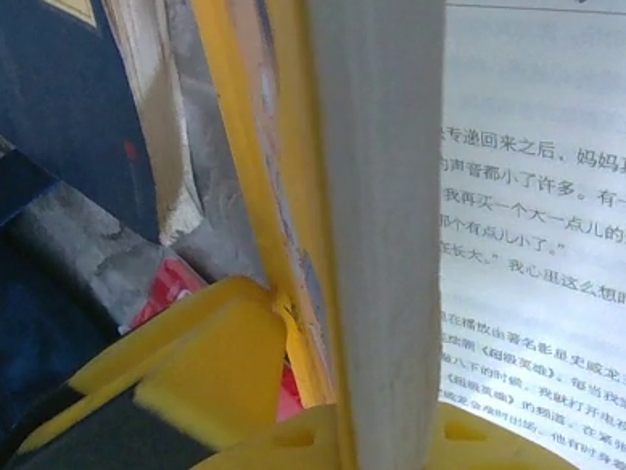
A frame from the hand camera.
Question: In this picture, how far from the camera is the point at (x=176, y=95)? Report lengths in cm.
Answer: It's about 19.8 centimeters away.

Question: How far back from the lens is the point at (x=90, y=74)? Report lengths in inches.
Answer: It's about 7.8 inches away.

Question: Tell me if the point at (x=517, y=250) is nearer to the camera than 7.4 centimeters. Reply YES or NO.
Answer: NO

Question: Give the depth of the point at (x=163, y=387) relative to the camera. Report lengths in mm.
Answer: Looks like 137 millimeters.

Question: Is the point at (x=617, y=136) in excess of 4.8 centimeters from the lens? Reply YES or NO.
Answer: YES

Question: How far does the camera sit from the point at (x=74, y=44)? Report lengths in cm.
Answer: It's about 19.5 centimeters away.

